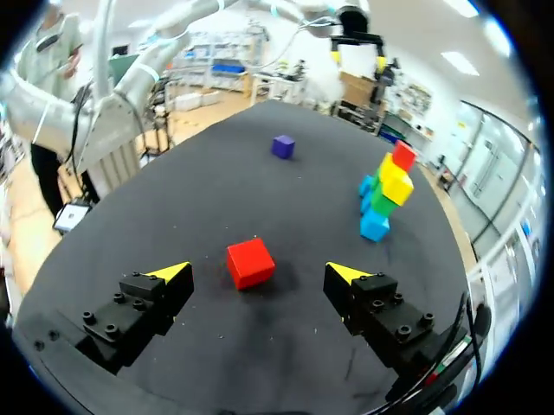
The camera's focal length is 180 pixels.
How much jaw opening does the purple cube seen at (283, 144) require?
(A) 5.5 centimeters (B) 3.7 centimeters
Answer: (B)
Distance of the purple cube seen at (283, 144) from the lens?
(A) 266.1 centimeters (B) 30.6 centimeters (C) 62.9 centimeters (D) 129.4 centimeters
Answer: (B)
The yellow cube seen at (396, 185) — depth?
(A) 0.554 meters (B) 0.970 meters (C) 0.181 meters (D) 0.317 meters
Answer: (C)
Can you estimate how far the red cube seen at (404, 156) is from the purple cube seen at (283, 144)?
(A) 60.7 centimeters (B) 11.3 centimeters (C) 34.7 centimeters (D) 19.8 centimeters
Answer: (D)
